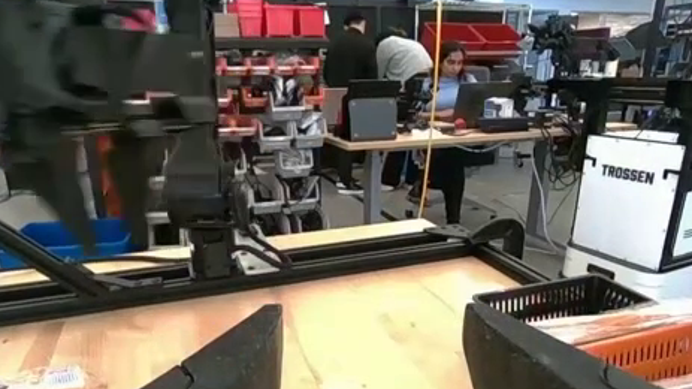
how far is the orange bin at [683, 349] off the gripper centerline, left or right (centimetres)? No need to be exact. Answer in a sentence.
The side offset from the fingertips to the orange bin at [683, 349] works out to 29 centimetres to the right.

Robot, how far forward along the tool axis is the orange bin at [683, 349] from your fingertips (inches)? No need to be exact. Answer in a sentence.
Along the gripper's pointing direction, the orange bin at [683, 349] lies ahead of the fingertips by 10 inches.

